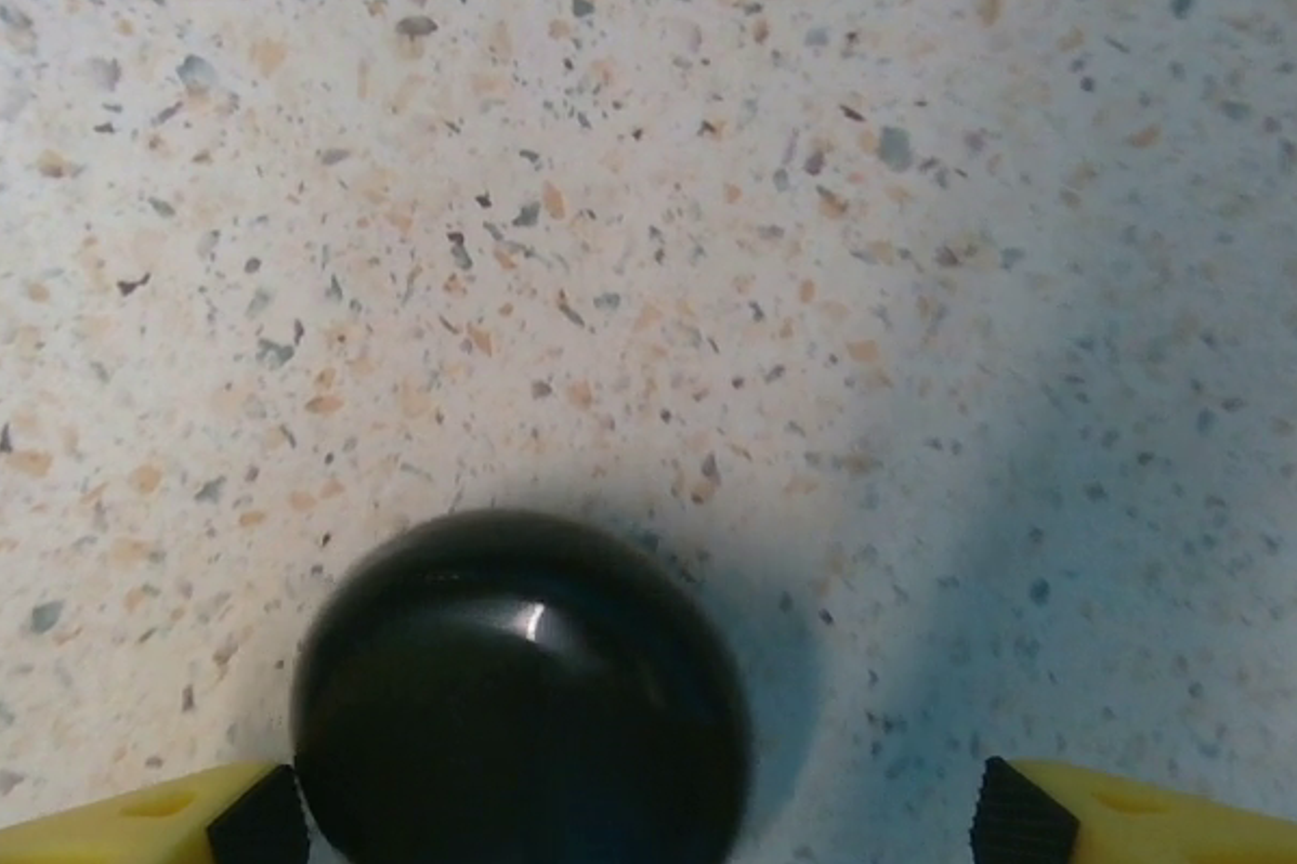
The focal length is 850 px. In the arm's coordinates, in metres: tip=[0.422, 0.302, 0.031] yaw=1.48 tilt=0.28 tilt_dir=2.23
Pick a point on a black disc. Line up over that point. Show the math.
Black disc: at (522, 754)
Where the gripper would land: (637, 802)
Error right in the picture ≈ -0.012 m
Error up in the picture ≈ 0.008 m
Picture right, in the arm's axes = (cos(yaw), sin(yaw)) = (cos(1.48), sin(1.48)) = (0.091, 0.996)
Picture up, in the arm's axes = (-sin(yaw), cos(yaw)) = (-0.996, 0.091)
Move = error right × picture right + error up × picture up = -0.012 × (0.091, 0.996) + 0.008 × (-0.996, 0.091) = (-0.009, -0.011) m
Goal = tip + move = (0.422, 0.302) + (-0.009, -0.011) = (0.413, 0.291) m
Distance to move = √((-0.009)² + (-0.011)²) = 0.014 m
Lined up already (within 0.02 m)? 0.014 < 0.02, so yes
